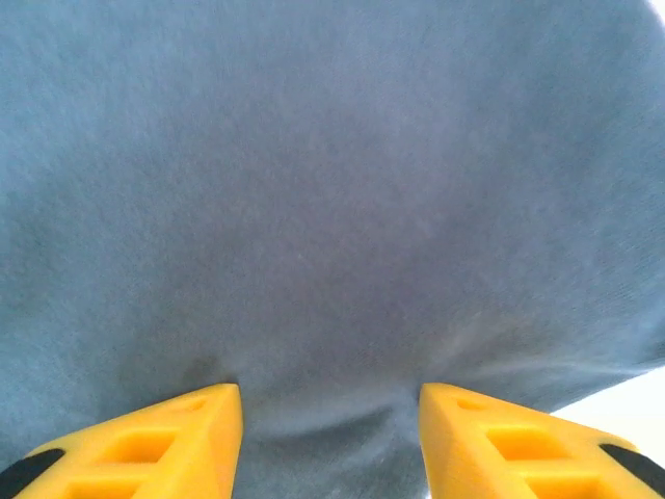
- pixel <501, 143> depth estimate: 0.086 meters
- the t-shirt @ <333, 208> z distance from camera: 0.083 meters
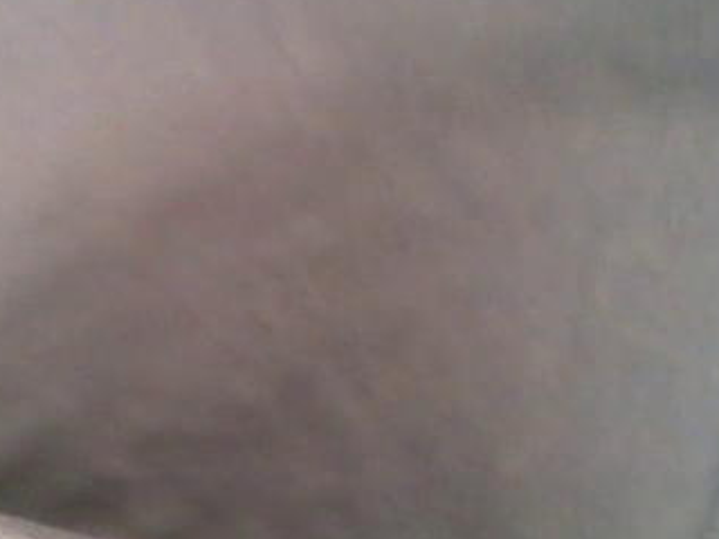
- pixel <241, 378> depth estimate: 0.195 meters
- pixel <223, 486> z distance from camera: 0.198 meters
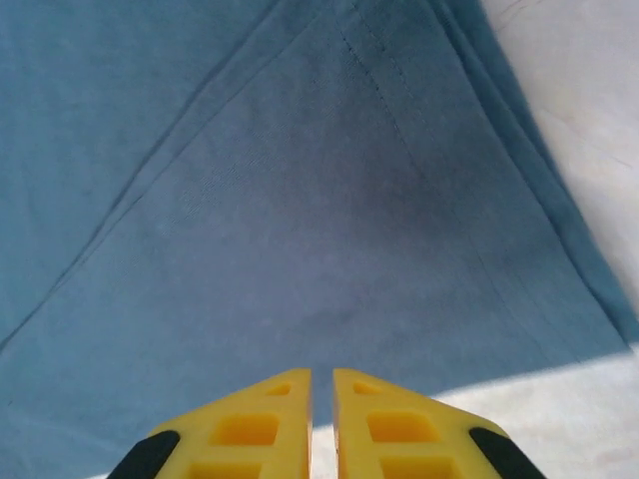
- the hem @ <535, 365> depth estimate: 0.118 meters
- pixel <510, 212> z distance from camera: 0.102 meters
